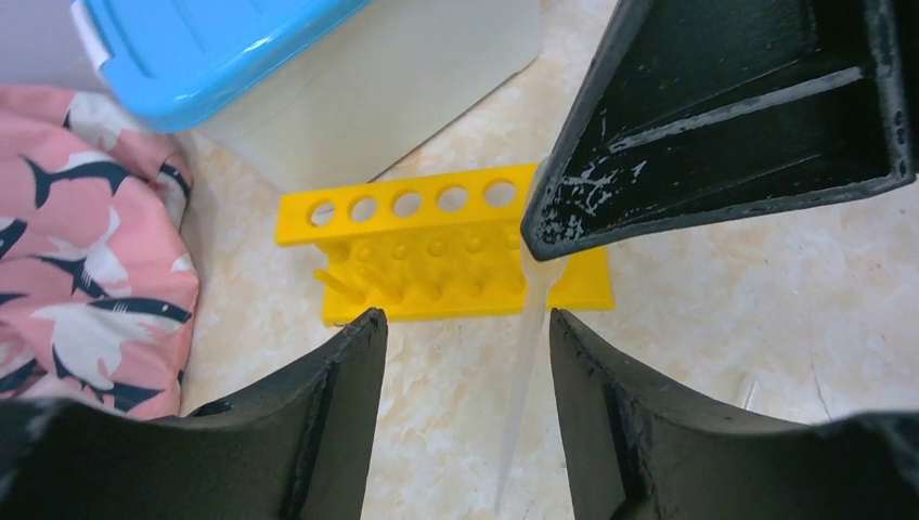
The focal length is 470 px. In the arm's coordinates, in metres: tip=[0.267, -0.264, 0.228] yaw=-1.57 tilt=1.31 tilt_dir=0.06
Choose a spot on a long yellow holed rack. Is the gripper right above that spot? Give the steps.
Long yellow holed rack: pixel (423, 254)
Where the gripper would land: (536, 408)
Gap right in the image: about -0.082 m
Gap up in the image: about 0.120 m
Image right, in the arm's axes = (cos(yaw), sin(yaw)) = (cos(-1.57), sin(-1.57)) = (0.001, -1.000)
Image up, in the arm's axes = (-sin(yaw), cos(yaw)) = (1.000, 0.001)
Move = gap right * image right + gap up * image up = -0.082 * (0.001, -1.000) + 0.120 * (1.000, 0.001) = (0.120, 0.082) m
Target = tip + move = (0.267, -0.264) + (0.120, 0.082) = (0.387, -0.182) m
Distance to move = sqrt(0.120^2 + 0.082^2) = 0.145 m
Lined up (within 0.02 m)? 0.145 >= 0.02, so no
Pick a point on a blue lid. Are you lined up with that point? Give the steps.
Blue lid: pixel (193, 49)
Where the gripper would land: (536, 408)
Gap right in the image: about -0.178 m
Gap up in the image: about 0.192 m
Image right, in the arm's axes = (cos(yaw), sin(yaw)) = (cos(-1.57), sin(-1.57)) = (0.001, -1.000)
Image up, in the arm's axes = (-sin(yaw), cos(yaw)) = (1.000, 0.001)
Move = gap right * image right + gap up * image up = -0.178 * (0.001, -1.000) + 0.192 * (1.000, 0.001) = (0.192, 0.178) m
Target = tip + move = (0.267, -0.264) + (0.192, 0.178) = (0.459, -0.086) m
Distance to move = sqrt(0.192^2 + 0.178^2) = 0.262 m
Lined up (within 0.02 m)? 0.262 >= 0.02, so no
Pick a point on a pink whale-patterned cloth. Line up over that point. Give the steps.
Pink whale-patterned cloth: pixel (96, 271)
Where the gripper would land: (536, 408)
Gap right in the image: about -0.378 m
Gap up in the image: about 0.120 m
Image right, in the arm's axes = (cos(yaw), sin(yaw)) = (cos(-1.57), sin(-1.57)) = (0.001, -1.000)
Image up, in the arm's axes = (-sin(yaw), cos(yaw)) = (1.000, 0.001)
Move = gap right * image right + gap up * image up = -0.378 * (0.001, -1.000) + 0.120 * (1.000, 0.001) = (0.120, 0.378) m
Target = tip + move = (0.267, -0.264) + (0.120, 0.378) = (0.387, 0.114) m
Distance to move = sqrt(0.120^2 + 0.378^2) = 0.397 m
Lined up before the move (within 0.02 m)? 0.397 >= 0.02, so no
